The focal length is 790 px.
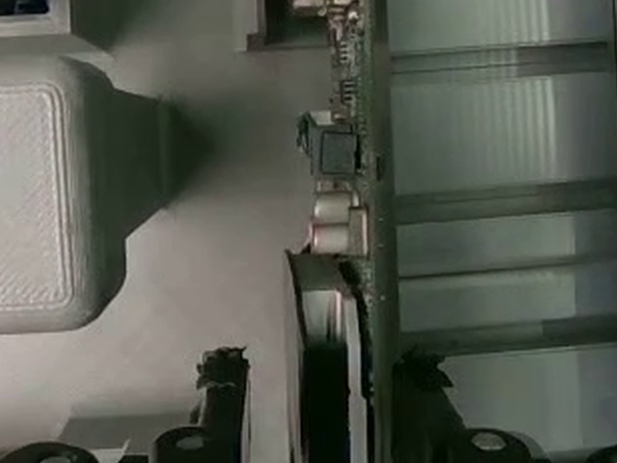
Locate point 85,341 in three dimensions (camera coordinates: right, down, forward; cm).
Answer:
(-6.3, 3.1, 22.3)

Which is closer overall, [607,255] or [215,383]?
[215,383]

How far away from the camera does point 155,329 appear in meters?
0.225

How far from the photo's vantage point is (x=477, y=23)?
22.1cm

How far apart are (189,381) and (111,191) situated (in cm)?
14.6

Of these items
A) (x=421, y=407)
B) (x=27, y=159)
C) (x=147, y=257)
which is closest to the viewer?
(x=27, y=159)

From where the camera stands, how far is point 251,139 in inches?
8.61

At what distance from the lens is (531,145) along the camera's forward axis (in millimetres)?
226

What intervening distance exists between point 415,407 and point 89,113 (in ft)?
0.250

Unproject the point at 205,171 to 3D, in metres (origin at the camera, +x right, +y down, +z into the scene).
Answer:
(-0.029, -0.017, 0.219)

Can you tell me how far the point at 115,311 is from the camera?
0.223 meters

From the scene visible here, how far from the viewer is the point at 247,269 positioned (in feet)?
0.735

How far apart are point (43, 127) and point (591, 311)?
0.193m

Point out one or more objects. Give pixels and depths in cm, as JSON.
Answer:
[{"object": "gpu", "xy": [343, 165], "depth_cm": 15.0}]

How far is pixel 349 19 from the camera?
0.145 meters

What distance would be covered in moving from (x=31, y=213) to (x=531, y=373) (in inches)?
7.39

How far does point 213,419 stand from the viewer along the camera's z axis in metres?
0.122

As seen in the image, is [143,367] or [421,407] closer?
[421,407]
